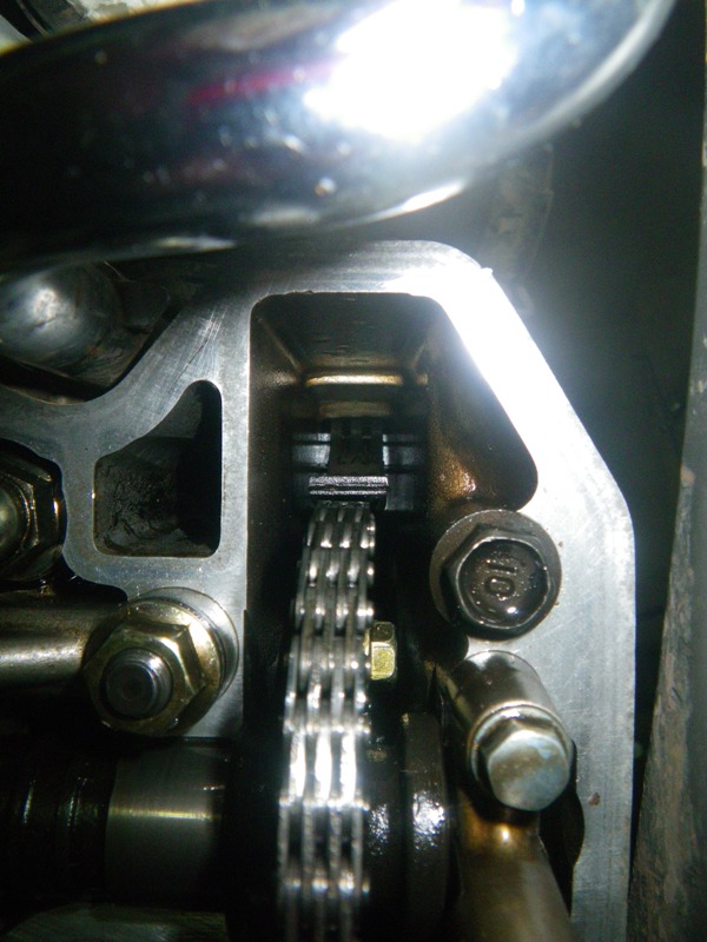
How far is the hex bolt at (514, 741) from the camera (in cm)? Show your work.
Edge pixels: (473, 655), (544, 810)
Physical span ~ 2.1 cm
Apparent span = sqrt((544 - 473)**2 + (810 - 655)**2) = 170 px
Focal length ~ 760 px
Depth = focal length * physical span / apparent span = 760 * 2.1 / 170 = 9.4 cm
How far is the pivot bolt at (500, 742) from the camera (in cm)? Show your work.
Edge pixels: (471, 656), (546, 808)
Physical span ~ 2.1 cm
Apparent span = sqrt((546 - 471)**2 + (808 - 656)**2) = 169 px
Depth = focal length * physical span / apparent span = 760 * 2.1 / 169 = 9.4 cm
